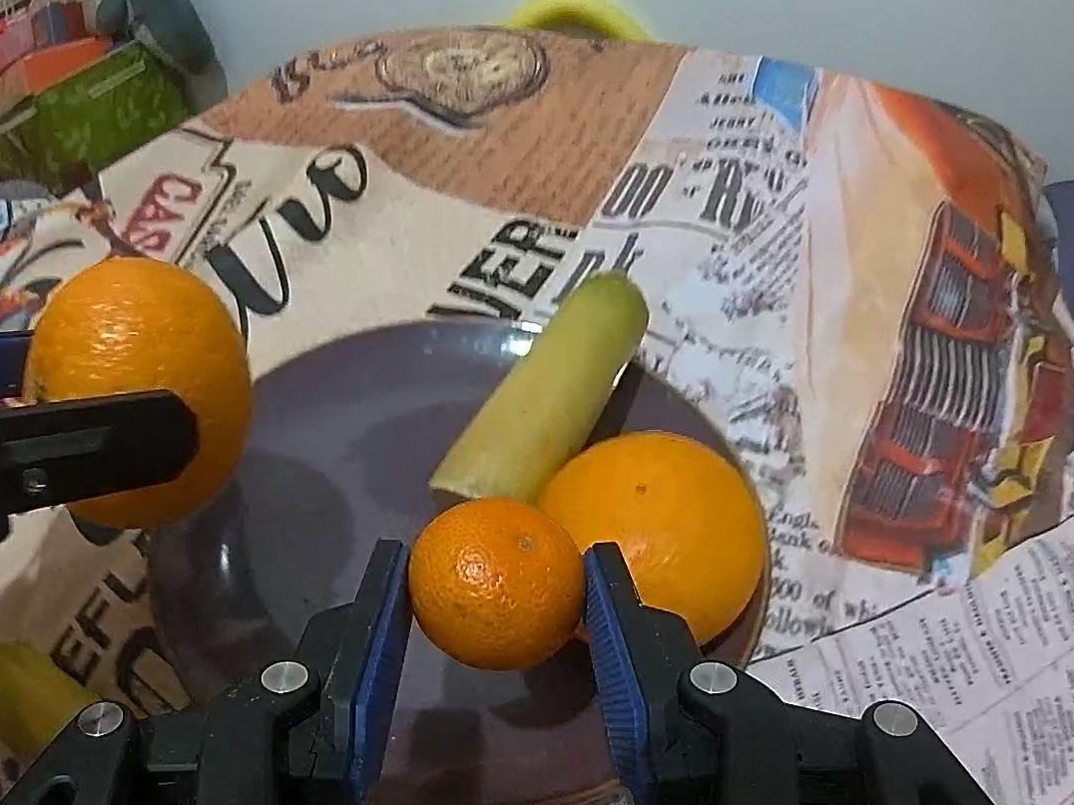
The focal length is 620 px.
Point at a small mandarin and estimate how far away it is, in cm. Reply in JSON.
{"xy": [497, 586], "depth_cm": 10.5}
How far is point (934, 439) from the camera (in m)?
0.197
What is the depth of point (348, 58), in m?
0.424
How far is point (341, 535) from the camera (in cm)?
19.7
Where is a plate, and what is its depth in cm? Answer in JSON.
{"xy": [330, 451], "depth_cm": 21.9}
